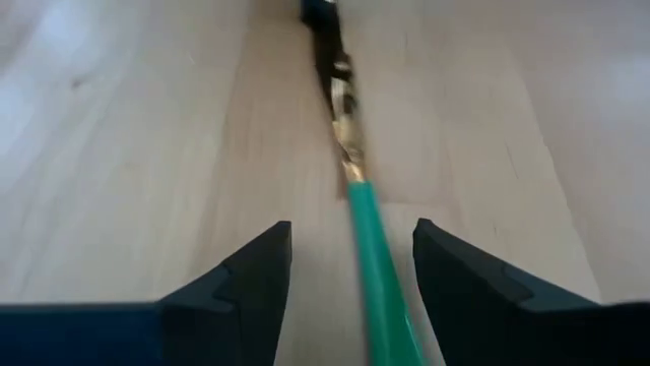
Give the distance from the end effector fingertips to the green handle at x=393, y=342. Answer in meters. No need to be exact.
That's about 0.03 m.
